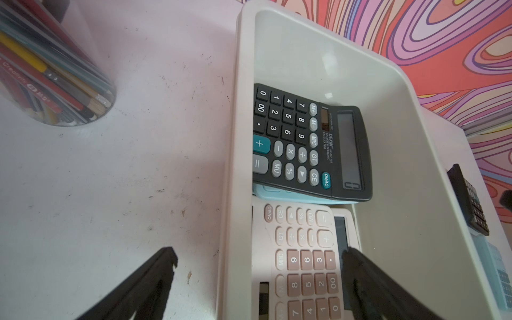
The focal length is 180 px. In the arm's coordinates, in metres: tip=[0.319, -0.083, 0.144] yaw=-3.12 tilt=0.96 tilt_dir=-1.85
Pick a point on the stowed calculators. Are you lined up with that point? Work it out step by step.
Stowed calculators: pixel (299, 141)
Spot straight below the gripper: (254, 257)
Error right in the image: about 0.071 m
Error up in the image: about 0.104 m
Image right, in the arm's axes = (cos(yaw), sin(yaw)) = (cos(-3.12), sin(-3.12)) = (-1.000, -0.022)
Image up, in the arm's axes = (-sin(yaw), cos(yaw)) = (0.022, -1.000)
Move = error right * image right + error up * image up = 0.071 * (-1.000, -0.022) + 0.104 * (0.022, -1.000) = (-0.069, -0.106) m
New position = tip + move = (0.319, -0.083) + (-0.069, -0.106) = (0.250, -0.189) m
Distance to move = sqrt((-0.069)^2 + (-0.106)^2) = 0.126 m
Lined up (within 0.02 m)? 0.126 >= 0.02, so no
